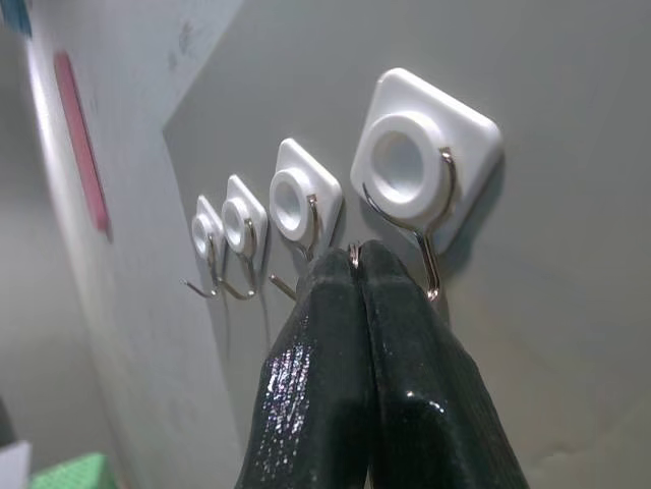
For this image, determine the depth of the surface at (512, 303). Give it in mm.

102 millimeters

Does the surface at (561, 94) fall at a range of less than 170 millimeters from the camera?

Yes

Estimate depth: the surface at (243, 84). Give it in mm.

197 millimeters

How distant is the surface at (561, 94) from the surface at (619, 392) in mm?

62 millimeters

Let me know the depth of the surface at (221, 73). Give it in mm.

215 millimeters

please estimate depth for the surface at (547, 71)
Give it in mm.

85 millimeters

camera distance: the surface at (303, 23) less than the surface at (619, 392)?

No

